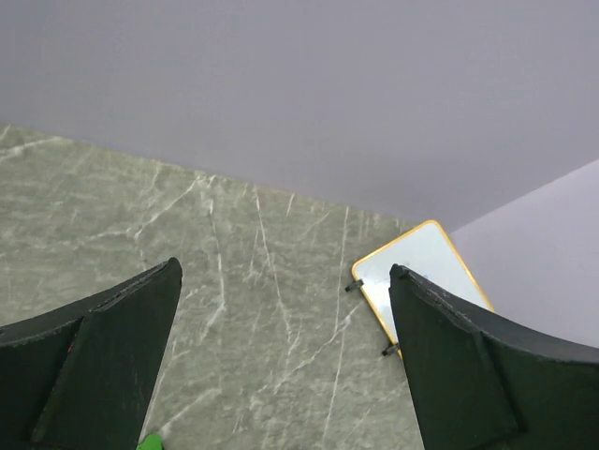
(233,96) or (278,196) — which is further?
(278,196)

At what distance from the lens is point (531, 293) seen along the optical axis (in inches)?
33.28

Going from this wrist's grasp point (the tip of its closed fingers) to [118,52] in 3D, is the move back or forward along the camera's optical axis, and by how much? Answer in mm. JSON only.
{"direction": "forward", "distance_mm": 328}

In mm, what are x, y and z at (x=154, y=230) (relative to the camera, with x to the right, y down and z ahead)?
(-241, 5, 616)

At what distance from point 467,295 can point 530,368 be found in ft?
2.50

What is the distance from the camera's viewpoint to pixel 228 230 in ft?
2.26

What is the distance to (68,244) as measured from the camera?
1.771 ft

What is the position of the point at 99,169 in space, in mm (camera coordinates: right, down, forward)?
(-333, -98, 610)

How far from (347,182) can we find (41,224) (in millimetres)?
556

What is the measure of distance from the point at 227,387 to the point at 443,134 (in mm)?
573

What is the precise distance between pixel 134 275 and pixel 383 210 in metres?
0.59

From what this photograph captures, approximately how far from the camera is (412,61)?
520mm

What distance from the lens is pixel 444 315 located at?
0.09 m

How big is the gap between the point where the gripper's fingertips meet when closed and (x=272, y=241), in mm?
581

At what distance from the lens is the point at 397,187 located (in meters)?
0.82

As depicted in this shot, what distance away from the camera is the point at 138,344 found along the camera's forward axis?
0.367ft

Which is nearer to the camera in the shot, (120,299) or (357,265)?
(120,299)

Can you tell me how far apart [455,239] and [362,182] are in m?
0.42

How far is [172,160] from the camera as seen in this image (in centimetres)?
68.4

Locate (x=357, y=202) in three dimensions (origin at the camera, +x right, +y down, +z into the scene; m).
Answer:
(0.142, -0.060, 0.870)

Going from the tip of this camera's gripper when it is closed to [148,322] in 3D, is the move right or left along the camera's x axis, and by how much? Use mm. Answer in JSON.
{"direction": "left", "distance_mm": 43}

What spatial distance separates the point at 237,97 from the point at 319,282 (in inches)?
15.19

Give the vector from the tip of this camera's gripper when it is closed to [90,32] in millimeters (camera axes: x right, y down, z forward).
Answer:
(-252, -260, 300)

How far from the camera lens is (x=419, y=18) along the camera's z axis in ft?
1.51

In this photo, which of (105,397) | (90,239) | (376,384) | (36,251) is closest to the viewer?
(105,397)

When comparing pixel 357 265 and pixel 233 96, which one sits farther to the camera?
pixel 357 265

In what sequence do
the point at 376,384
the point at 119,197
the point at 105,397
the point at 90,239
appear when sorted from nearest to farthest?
1. the point at 105,397
2. the point at 90,239
3. the point at 119,197
4. the point at 376,384
